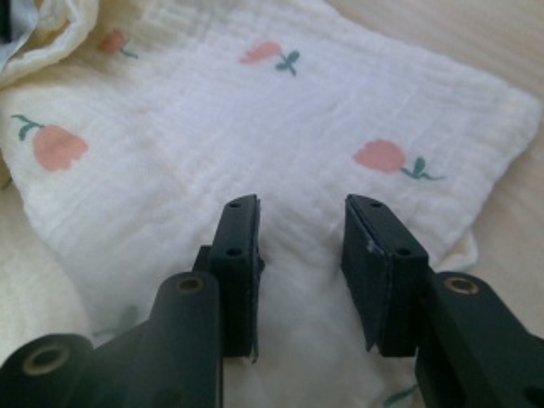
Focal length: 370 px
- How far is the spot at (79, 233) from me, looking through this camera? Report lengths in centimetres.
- 8.9 centimetres.
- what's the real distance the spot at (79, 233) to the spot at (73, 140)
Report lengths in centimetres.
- 3.0 centimetres.
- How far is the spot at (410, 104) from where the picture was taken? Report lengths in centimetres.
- 12.2 centimetres.
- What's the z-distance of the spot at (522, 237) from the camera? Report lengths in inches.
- 4.3 inches.
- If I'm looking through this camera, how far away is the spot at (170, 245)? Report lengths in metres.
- 0.090 metres.
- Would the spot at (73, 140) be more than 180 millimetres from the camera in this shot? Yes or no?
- No.
